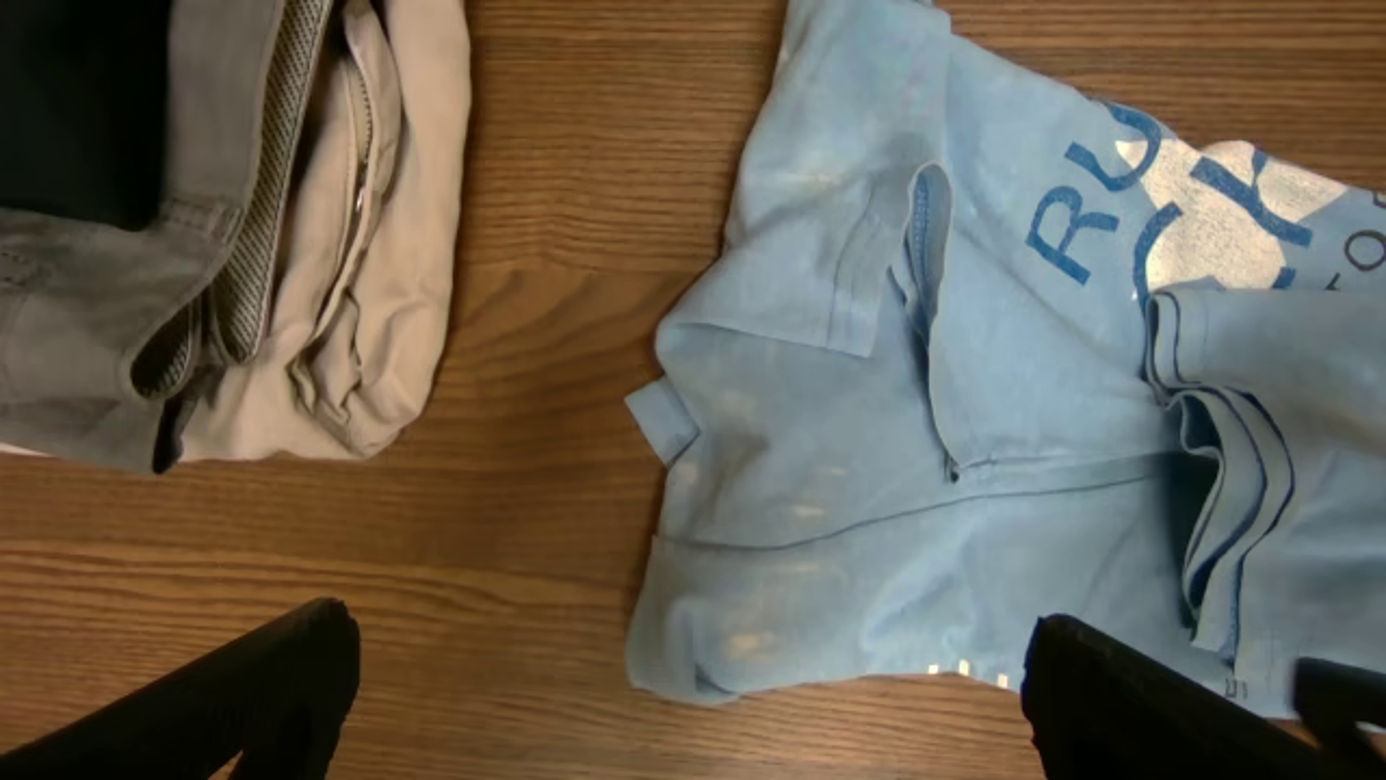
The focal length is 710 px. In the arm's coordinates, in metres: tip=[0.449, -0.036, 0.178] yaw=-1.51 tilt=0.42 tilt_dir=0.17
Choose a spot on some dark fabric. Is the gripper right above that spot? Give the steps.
Dark fabric: at (83, 46)
Going straight down, the gripper lands at: (715, 463)
Error right in the picture: about -0.151 m
Error up in the picture: about 0.112 m
Picture right, in the arm's axes = (cos(yaw), sin(yaw)) = (cos(-1.51), sin(-1.51)) = (0.061, -0.998)
Picture up, in the arm's axes = (-sin(yaw), cos(yaw)) = (0.998, 0.061)
Move = error right * picture right + error up * picture up = -0.151 * (0.061, -0.998) + 0.112 * (0.998, 0.061) = (0.103, 0.158) m
Target = tip + move = (0.449, -0.036) + (0.103, 0.158) = (0.552, 0.122) m
Distance to move = sqrt(0.103^2 + 0.158^2) = 0.189 m
Lined up (within 0.02 m)? 0.189 >= 0.02, so no
